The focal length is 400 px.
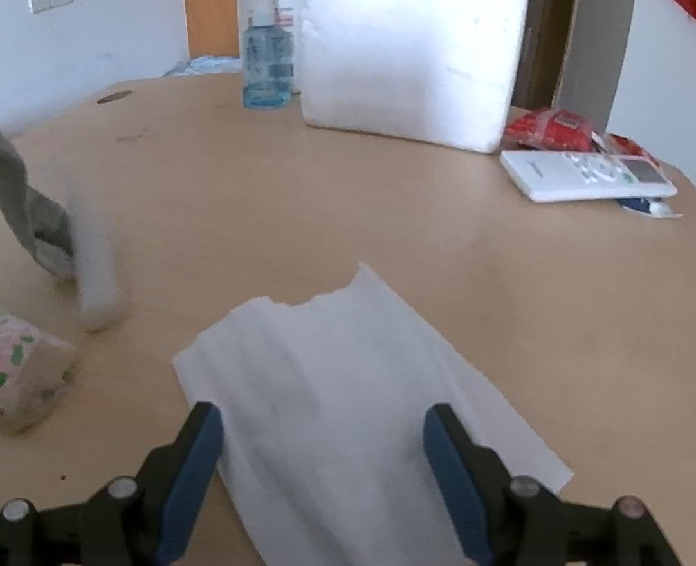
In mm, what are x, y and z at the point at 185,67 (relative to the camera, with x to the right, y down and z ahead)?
(-715, -991, 1493)

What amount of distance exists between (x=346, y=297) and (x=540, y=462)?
0.100 metres

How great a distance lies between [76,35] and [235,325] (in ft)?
4.788

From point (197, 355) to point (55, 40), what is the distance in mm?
1404

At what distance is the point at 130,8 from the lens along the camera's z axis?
1.089 meters

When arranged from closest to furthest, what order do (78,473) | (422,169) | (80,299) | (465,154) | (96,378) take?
(78,473)
(96,378)
(80,299)
(422,169)
(465,154)

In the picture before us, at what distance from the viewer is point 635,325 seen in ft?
0.556

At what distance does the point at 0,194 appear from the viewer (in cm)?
11.0

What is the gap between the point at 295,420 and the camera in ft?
0.393

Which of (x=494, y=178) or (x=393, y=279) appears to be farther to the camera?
(x=494, y=178)

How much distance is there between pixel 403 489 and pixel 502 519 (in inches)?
1.77

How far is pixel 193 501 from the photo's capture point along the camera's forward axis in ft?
0.258

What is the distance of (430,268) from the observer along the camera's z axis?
0.190 m

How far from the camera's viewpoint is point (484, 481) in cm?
7.7

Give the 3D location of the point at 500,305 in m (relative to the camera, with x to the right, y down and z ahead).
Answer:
(0.071, 0.010, 0.174)

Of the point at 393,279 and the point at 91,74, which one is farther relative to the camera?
the point at 91,74

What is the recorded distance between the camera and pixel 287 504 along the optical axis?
0.101m

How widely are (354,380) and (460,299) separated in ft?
0.229

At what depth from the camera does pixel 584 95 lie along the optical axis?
4.732ft

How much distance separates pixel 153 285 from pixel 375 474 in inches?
5.16

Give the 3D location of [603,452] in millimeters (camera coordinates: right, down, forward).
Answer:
(99, 62, 118)

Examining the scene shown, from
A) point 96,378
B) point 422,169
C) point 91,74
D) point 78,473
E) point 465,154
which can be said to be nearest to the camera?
point 78,473

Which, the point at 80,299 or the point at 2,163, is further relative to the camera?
the point at 80,299
